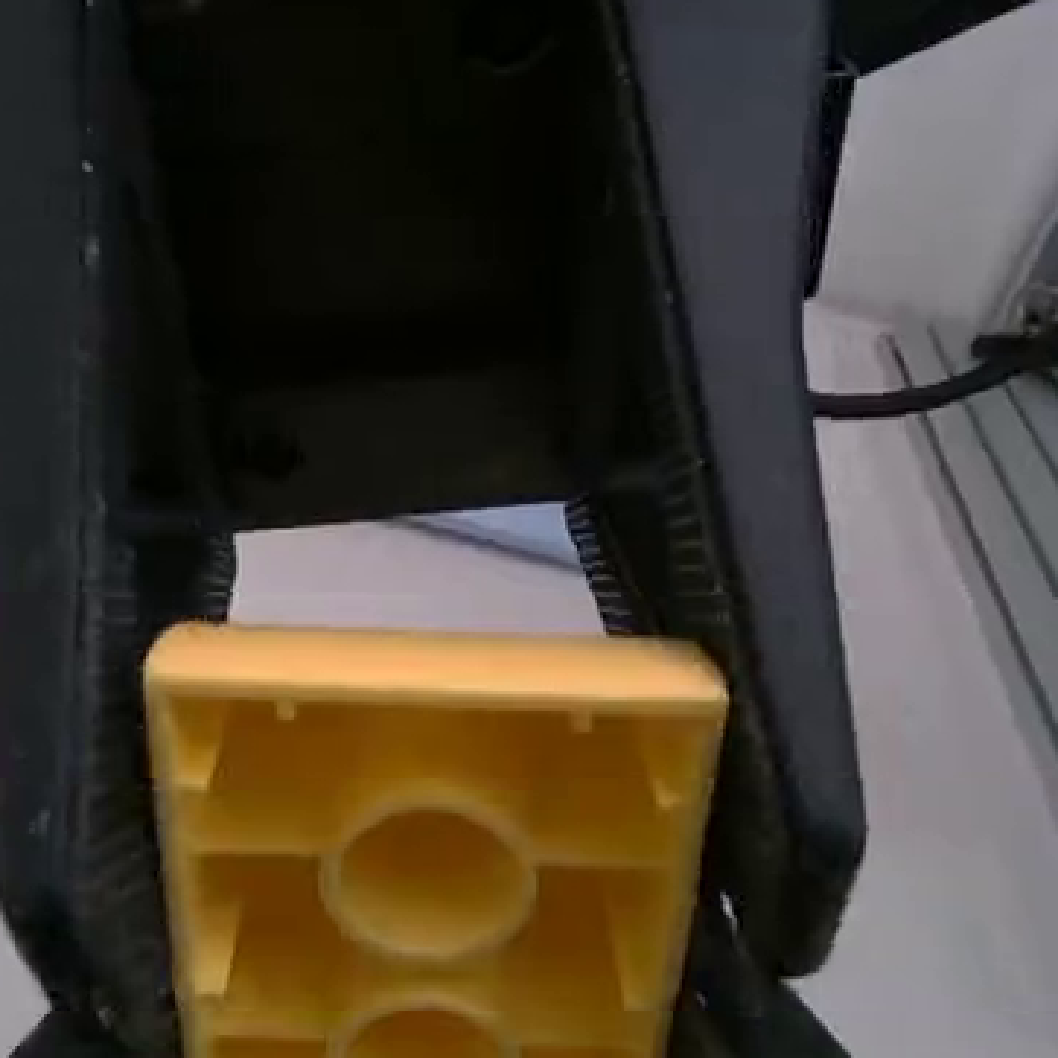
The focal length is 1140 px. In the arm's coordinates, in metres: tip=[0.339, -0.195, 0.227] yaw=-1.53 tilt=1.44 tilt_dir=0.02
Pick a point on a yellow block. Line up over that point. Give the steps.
Yellow block: at (429, 922)
Spot straight below the gripper: below the image
Offset right in the image ≈ -0.003 m
Offset up in the image ≈ -0.017 m, after correcting for the viewing angle (in raw pixels, the point is above the landing spot)
Image right, in the arm's axes = (cos(yaw), sin(yaw)) = (cos(-1.53), sin(-1.53)) = (0.041, -0.999)
Image up, in the arm's axes = (-sin(yaw), cos(yaw)) = (0.999, 0.041)
Move = offset right × image right + offset up × image up = -0.003 × (0.041, -0.999) + (-0.017) × (0.999, 0.041) = (-0.017, 0.002) m
New position = tip + move = (0.339, -0.195) + (-0.017, 0.002) = (0.322, -0.193) m
Distance to move = √((-0.017)² + 0.002²) = 0.017 m
Already lined up (within 0.02 m)? 0.017 < 0.02, so yes
